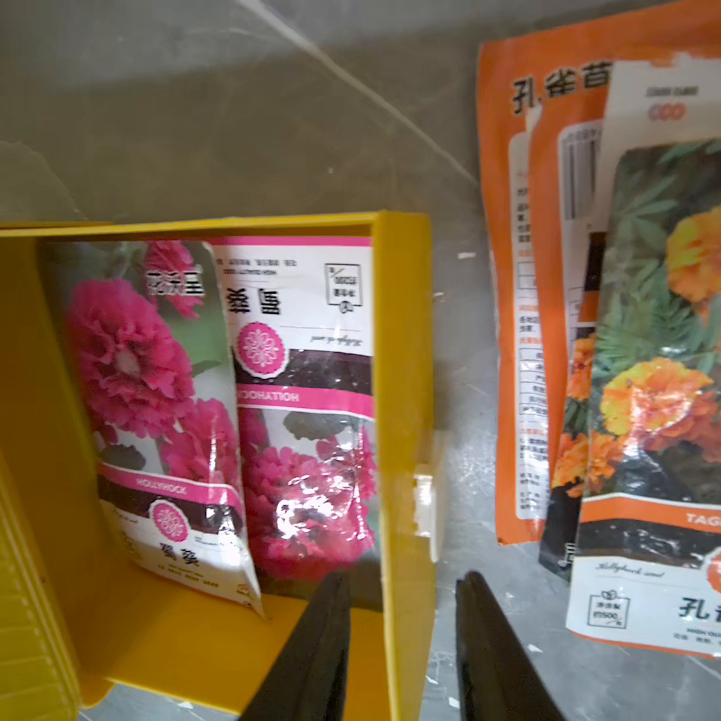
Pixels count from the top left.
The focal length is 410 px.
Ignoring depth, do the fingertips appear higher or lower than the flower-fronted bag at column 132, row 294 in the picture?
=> In the picture, the fingertips appear lower than the flower-fronted bag at column 132, row 294.
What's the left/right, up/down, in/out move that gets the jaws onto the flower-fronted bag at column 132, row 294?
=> To touch the flower-fronted bag at column 132, row 294, the robot must shift its gripper 11.2 cm left, 3.6 cm up and 10.1 cm forward.
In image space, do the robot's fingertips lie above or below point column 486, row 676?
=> In the camera image, the robot's fingertips are above point column 486, row 676.
